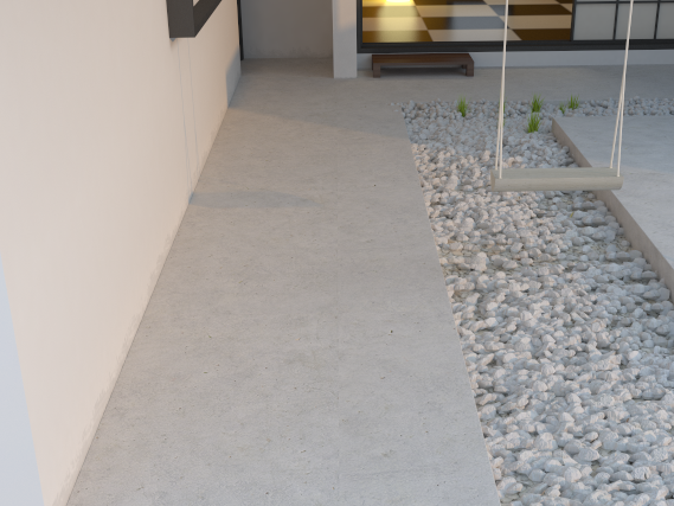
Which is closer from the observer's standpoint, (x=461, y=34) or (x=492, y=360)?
(x=492, y=360)

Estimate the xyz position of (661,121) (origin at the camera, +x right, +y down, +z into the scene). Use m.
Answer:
(1.82, -0.73, 5.94)

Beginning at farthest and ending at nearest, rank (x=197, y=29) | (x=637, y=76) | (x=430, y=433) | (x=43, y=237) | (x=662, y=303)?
(x=637, y=76), (x=197, y=29), (x=662, y=303), (x=430, y=433), (x=43, y=237)

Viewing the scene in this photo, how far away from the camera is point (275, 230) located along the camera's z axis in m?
4.49

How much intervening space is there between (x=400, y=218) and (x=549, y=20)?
4.91 meters

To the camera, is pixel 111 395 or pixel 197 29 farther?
pixel 197 29

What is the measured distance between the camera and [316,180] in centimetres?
517

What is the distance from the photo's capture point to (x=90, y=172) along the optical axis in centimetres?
298

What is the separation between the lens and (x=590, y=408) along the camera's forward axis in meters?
3.03

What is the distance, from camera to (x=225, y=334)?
3.50 meters

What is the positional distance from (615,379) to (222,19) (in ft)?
13.3

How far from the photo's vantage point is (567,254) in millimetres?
4311

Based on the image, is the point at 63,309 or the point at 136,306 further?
the point at 136,306

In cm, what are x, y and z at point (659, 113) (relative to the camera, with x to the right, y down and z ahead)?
(194, -83, 639)

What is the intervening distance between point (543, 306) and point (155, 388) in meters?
1.42

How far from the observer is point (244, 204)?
483 cm

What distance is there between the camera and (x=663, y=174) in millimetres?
4962

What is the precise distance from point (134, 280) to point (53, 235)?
97cm

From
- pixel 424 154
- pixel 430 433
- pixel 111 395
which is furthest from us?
pixel 424 154

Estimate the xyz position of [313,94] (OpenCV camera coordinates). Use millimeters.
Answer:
(-153, -1029, 7021)

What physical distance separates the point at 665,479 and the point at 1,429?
5.39 ft

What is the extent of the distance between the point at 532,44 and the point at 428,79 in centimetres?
98

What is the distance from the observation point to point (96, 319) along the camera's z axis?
2.97 meters
